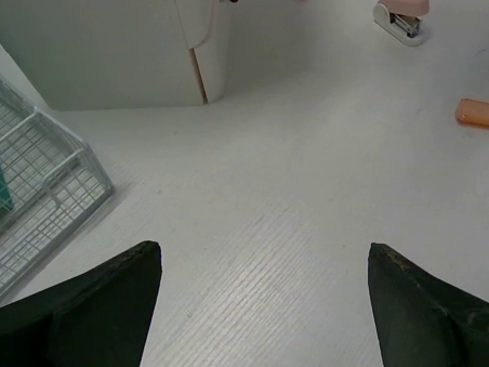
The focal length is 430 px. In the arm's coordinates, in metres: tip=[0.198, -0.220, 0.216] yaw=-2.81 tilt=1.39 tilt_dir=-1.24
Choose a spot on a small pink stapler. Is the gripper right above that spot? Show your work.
Small pink stapler: pixel (397, 13)
Spot straight below the gripper: (276, 355)
Gap right in the image: about 0.132 m
Gap up in the image: about 0.353 m
Image right, in the arm's axes = (cos(yaw), sin(yaw)) = (cos(-2.81), sin(-2.81)) = (-0.946, -0.326)
Image up, in the arm's axes = (-sin(yaw), cos(yaw)) = (0.326, -0.946)
Move = gap right * image right + gap up * image up = 0.132 * (-0.946, -0.326) + 0.353 * (0.326, -0.946) = (-0.010, -0.377) m
Goal = tip + move = (0.198, -0.220) + (-0.010, -0.377) = (0.188, -0.597) m
Length of the move = sqrt((-0.010)^2 + (-0.377)^2) = 0.377 m
Lined up (within 0.02 m)? 0.377 >= 0.02, so no
